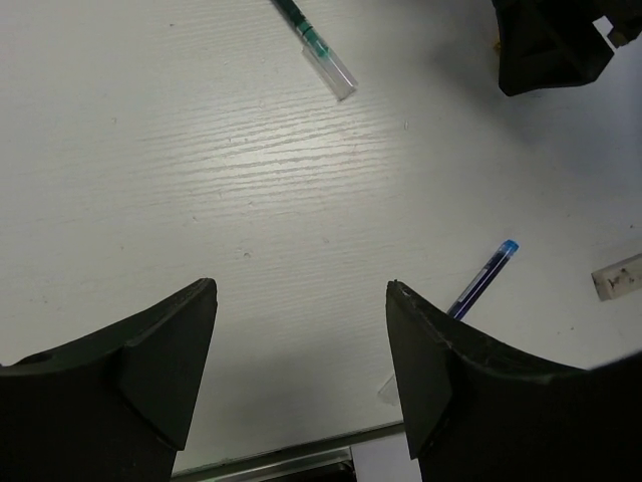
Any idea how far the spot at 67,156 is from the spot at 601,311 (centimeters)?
39.1 cm
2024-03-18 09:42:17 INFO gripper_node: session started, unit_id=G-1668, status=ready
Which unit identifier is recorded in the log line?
The unit identifier recorded in the log line is G-1668.
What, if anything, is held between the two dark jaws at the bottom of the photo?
Nothing is held between the jaws, which are open.
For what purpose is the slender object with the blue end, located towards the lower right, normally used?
Writing or drawing in ink
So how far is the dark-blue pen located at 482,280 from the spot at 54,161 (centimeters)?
29.9 cm
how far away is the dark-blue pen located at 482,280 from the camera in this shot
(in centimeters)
27.4 cm
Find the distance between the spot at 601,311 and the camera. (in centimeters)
28.8 cm
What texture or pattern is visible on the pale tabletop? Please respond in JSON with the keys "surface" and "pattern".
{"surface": "tabletop", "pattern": "wood grain"}
